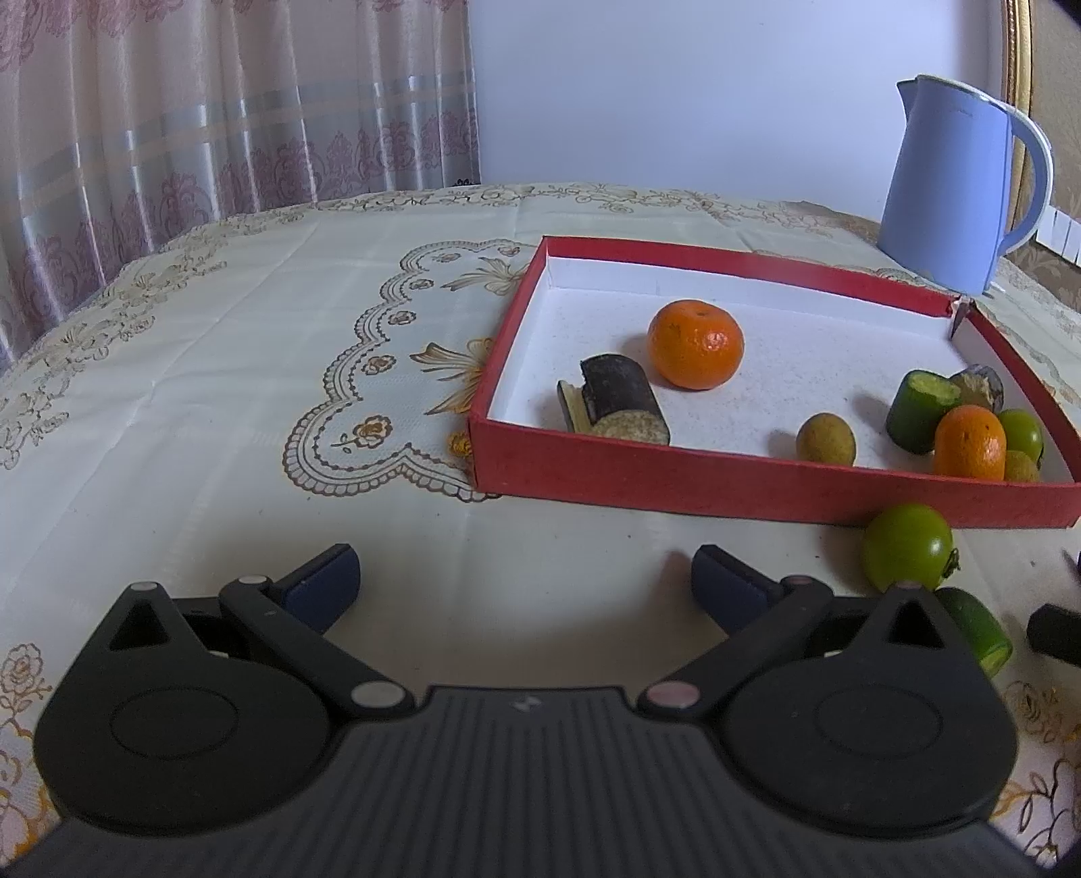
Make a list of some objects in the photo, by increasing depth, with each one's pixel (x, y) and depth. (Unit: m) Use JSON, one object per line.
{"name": "green tomato", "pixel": [911, 541], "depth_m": 0.120}
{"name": "small brown fruit", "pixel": [825, 437], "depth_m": 0.163}
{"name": "eggplant piece", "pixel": [616, 399], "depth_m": 0.165}
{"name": "green cucumber piece", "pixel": [923, 398], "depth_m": 0.173}
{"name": "red cardboard box", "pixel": [819, 338], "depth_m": 0.262}

